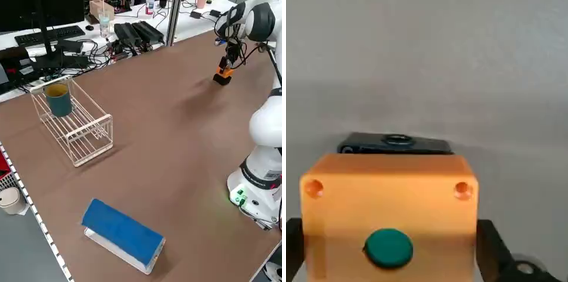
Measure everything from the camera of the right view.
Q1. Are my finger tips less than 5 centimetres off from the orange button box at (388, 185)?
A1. yes

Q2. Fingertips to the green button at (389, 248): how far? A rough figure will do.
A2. Looks like 1 inch.

